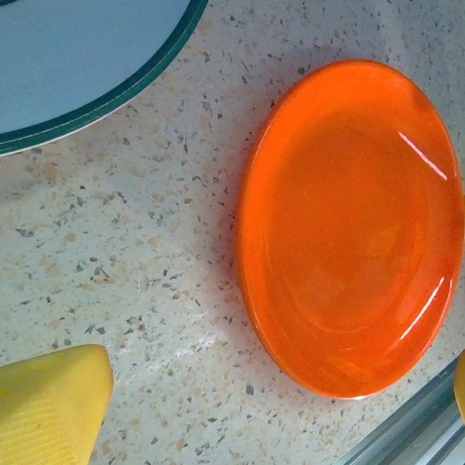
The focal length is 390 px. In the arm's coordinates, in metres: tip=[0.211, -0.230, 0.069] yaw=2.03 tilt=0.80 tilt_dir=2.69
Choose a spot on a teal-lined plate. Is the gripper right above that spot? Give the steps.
Teal-lined plate: at (53, 58)
Going straight down, the gripper lands at: (179, 318)
Gap right in the picture ≈ -0.041 m
Gap up in the picture ≈ 0.079 m
Picture right, in the arm's axes = (cos(yaw), sin(yaw)) = (cos(2.03), sin(2.03)) = (-0.443, 0.896)
Picture up, in the arm's axes = (-sin(yaw), cos(yaw)) = (-0.896, -0.443)
Move = gap right × picture right + gap up × picture up = -0.041 × (-0.443, 0.896) + 0.079 × (-0.896, -0.443) = (-0.053, -0.072) m
New position = tip + move = (0.211, -0.230) + (-0.053, -0.072) = (0.158, -0.302) m
Length of the move = √((-0.053)² + (-0.072)²) = 0.089 m
Lined up (within 0.02 m)? 0.089 ≥ 0.02, so no
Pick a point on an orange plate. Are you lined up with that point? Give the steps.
Orange plate: at (352, 209)
Going straight down, the gripper lands at: (179, 318)
Gap right in the picture ≈ 0.086 m
Gap up in the picture ≈ 0.041 m
Picture right, in the arm's axes = (cos(yaw), sin(yaw)) = (cos(2.03), sin(2.03)) = (-0.443, 0.896)
Picture up, in the arm's axes = (-sin(yaw), cos(yaw)) = (-0.896, -0.443)
Move = gap right × picture right + gap up × picture up = 0.086 × (-0.443, 0.896) + 0.041 × (-0.896, -0.443) = (-0.075, 0.059) m
New position = tip + move = (0.211, -0.230) + (-0.075, 0.059) = (0.136, -0.171) m
Length of the move = √((-0.075)² + 0.059²) = 0.095 m
Lined up (within 0.02 m)? 0.095 ≥ 0.02, so no
